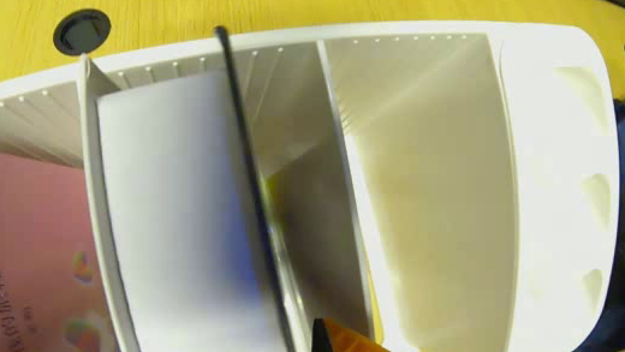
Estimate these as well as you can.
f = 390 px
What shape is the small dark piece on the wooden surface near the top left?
Round
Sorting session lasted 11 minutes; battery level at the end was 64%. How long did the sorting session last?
11 minutes
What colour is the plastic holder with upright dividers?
White
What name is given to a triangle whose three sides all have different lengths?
Scalene triangle
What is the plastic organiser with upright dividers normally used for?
Holding books or files upright
Estimate the camera's range to the white bookshelf at x=445, y=190. Use a full sentence.
The range from the camera to the white bookshelf at x=445, y=190 is 0.222 meters.
